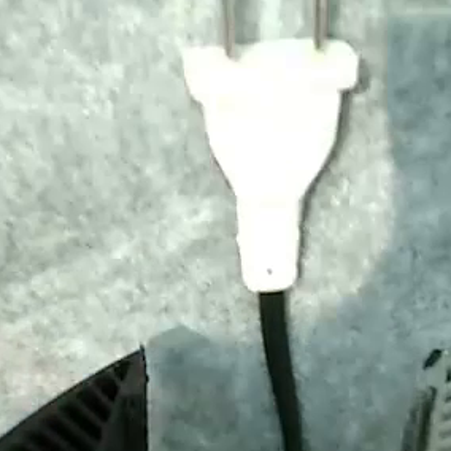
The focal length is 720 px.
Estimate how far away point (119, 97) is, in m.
0.109
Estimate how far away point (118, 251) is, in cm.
12.1
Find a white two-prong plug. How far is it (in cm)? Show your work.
Location: (270, 96)
Opposite edges: (206, 128), (353, 86)
Apparent span = sqrt((353 - 206)**2 + (128 - 86)**2) = 153 px
Actual span ~ 2.3 cm
Depth = focal length * actual span / apparent span = 720 * 2.3 / 153 = 10.8 cm
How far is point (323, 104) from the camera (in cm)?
11.0
